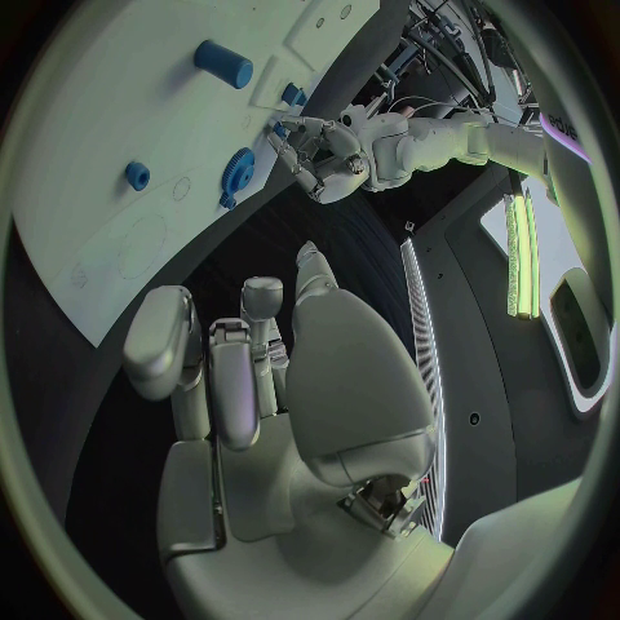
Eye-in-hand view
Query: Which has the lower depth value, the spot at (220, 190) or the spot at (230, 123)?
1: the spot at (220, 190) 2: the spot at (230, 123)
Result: 2
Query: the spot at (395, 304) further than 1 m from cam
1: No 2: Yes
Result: 2
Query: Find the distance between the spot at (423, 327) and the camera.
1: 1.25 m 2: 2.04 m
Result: 2
